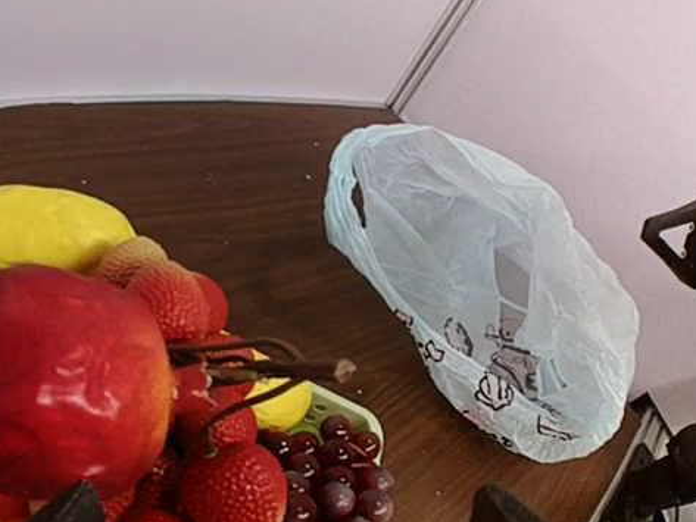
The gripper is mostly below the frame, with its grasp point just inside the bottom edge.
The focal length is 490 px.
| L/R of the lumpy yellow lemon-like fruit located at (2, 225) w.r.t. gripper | left |
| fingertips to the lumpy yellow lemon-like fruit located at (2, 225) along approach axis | 157 mm |
